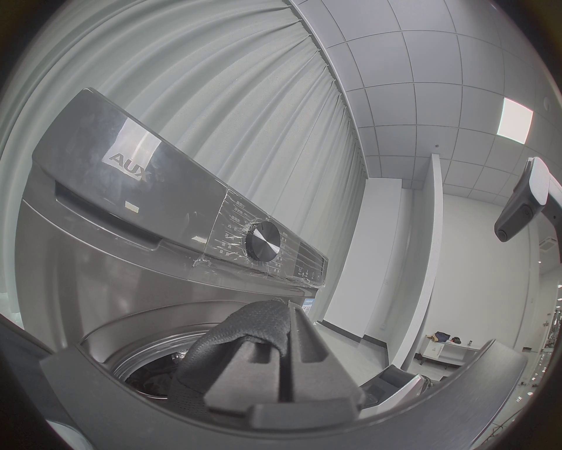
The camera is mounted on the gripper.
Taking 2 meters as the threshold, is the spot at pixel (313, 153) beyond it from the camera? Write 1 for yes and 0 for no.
0
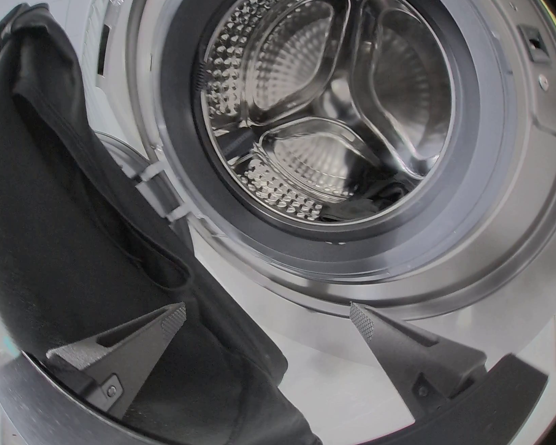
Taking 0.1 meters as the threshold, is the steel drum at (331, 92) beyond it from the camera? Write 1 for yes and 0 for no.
1
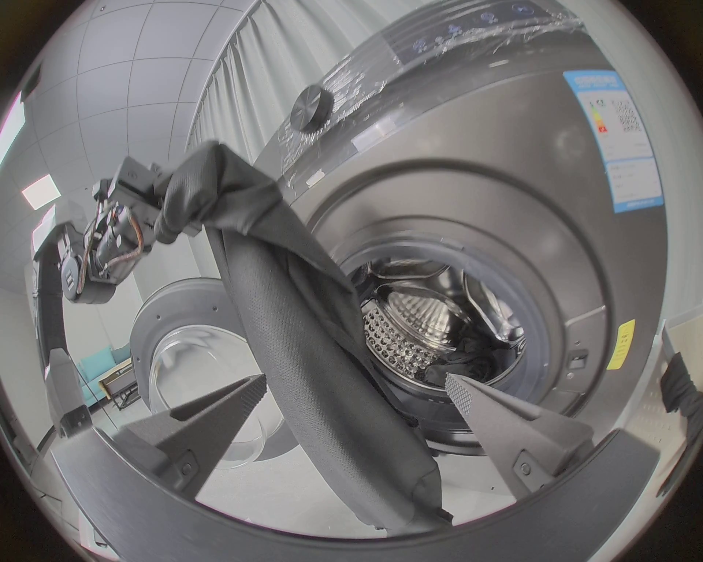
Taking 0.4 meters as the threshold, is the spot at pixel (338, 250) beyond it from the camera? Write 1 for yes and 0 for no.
0
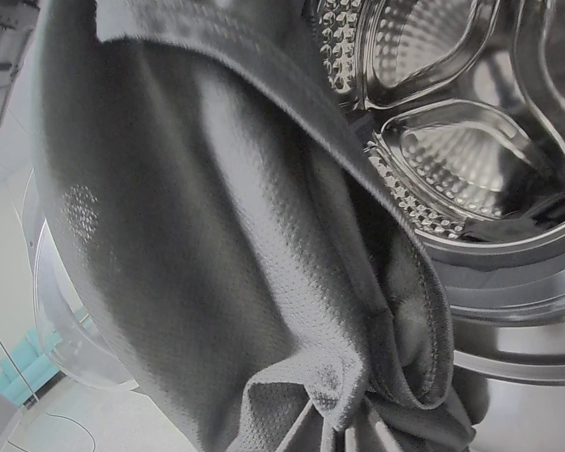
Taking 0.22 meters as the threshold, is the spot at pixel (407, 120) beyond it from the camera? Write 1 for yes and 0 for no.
1
